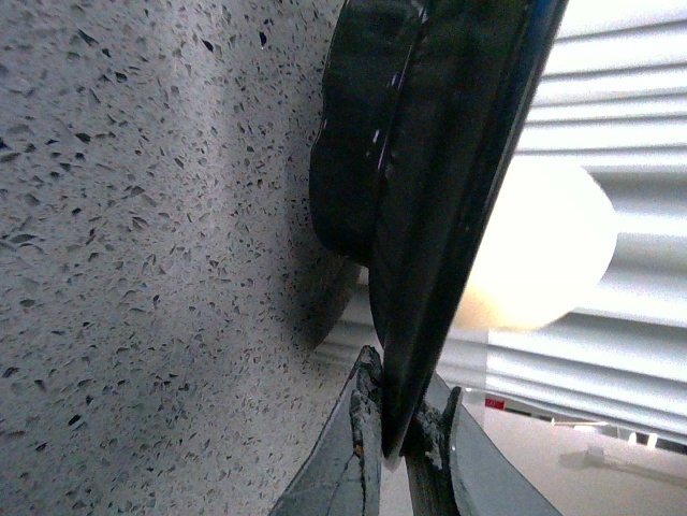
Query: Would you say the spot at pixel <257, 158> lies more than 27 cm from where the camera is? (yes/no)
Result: no
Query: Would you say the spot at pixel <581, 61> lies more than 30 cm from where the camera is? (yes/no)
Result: yes
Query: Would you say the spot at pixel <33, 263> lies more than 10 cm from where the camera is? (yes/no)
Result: no
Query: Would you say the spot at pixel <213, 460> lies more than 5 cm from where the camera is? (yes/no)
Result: yes
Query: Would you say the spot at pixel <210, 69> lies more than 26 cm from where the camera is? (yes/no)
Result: no
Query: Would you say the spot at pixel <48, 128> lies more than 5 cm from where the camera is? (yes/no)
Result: yes
